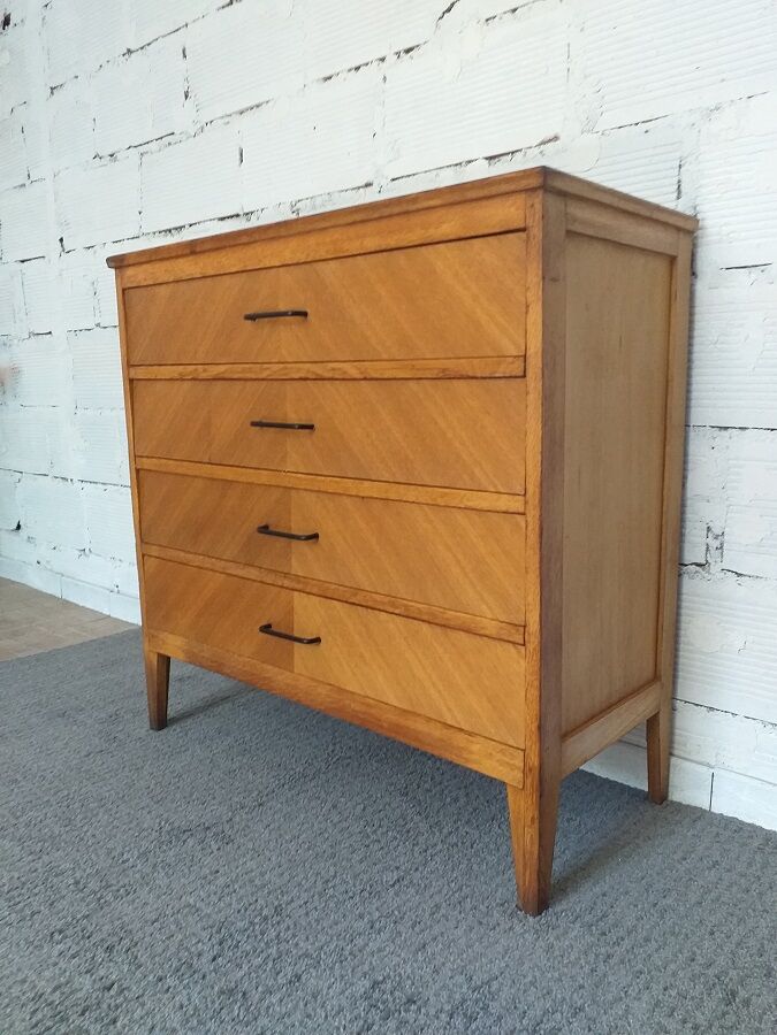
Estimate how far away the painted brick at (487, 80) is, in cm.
138.4
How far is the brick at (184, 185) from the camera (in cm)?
188.9
